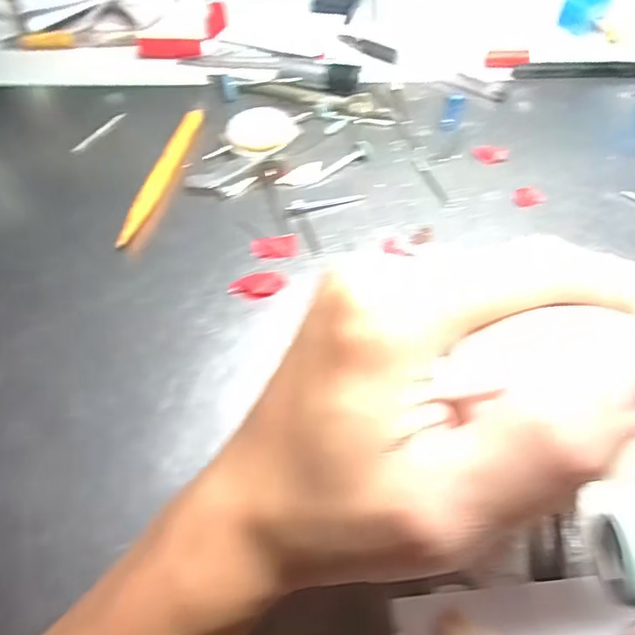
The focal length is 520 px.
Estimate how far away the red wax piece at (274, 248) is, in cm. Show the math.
Opposite edges: (250, 250), (298, 244)
True span: about 2.6 cm
Span in the image = sqrt((298 - 250)^2 + (250 - 244)^2) = 48 px
Distance from the camera = focal length * true span / span in the image = 520 * 2.6 / 48 = 28.2 cm
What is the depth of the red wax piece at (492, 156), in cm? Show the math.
Opposite edges: (471, 154), (508, 154)
True span: about 2.2 cm
Span in the image = 508 - 471 = 37 px
Distance from the camera = focal length * true span / span in the image = 520 * 2.2 / 37 = 30.9 cm
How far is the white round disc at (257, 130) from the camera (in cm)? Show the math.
Opposite edges: (224, 136), (297, 124)
True span: about 4.6 cm
Span in the image = sqrt((297 - 224)^2 + (136 - 124)^2) = 74 px
Distance from the camera = focal length * true span / span in the image = 520 * 4.6 / 74 = 32.3 cm
